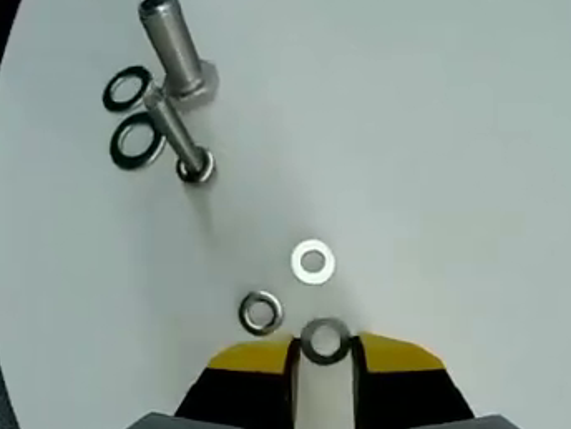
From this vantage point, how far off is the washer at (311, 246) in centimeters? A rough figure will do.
15

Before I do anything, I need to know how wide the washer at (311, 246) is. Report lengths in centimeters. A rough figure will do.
2

